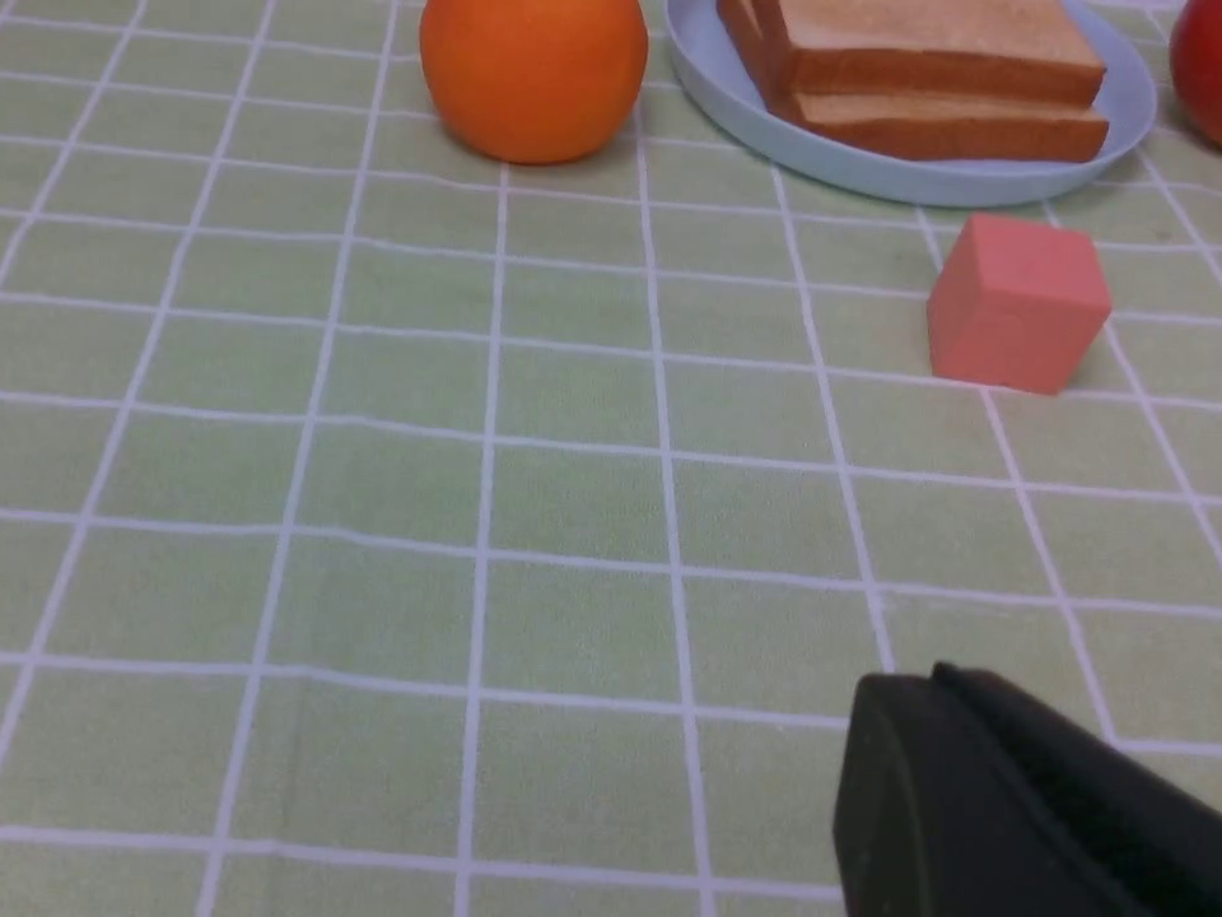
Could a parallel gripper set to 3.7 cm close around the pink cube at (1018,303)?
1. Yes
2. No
2.
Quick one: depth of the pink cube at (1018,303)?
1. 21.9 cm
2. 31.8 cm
2.
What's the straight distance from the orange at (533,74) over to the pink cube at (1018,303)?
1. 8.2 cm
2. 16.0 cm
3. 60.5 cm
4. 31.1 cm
2.
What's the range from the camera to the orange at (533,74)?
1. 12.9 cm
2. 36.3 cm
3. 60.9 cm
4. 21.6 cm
2.
